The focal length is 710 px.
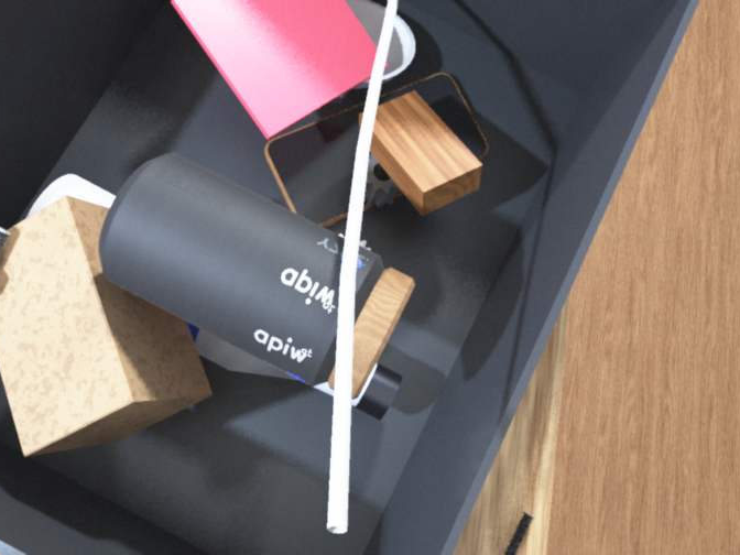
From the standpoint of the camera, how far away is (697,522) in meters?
1.30

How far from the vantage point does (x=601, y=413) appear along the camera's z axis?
132.7 centimetres

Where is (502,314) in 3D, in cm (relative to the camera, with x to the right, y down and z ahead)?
(7.4, 2.1, 39.6)

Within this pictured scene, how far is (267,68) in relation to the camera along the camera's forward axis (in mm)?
426

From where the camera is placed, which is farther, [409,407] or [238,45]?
[409,407]

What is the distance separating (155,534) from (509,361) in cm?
22.4

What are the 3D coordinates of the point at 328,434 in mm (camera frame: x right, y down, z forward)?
(-26, 99, 447)

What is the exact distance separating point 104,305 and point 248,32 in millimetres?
200

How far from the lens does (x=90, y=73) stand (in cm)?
44.8

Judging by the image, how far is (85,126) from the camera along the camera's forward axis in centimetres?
47.1

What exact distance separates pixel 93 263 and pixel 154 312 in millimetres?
41

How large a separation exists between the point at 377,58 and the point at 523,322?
0.498 ft

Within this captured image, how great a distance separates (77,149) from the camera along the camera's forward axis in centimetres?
46.8

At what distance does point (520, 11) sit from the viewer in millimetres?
471

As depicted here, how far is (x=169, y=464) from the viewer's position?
1.418 ft

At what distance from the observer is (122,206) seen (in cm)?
29.2

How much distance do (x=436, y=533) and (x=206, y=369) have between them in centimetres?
20.3

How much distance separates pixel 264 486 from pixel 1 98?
10.46 inches

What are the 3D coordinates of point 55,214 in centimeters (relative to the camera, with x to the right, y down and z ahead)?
(-14.4, -2.9, 32.4)
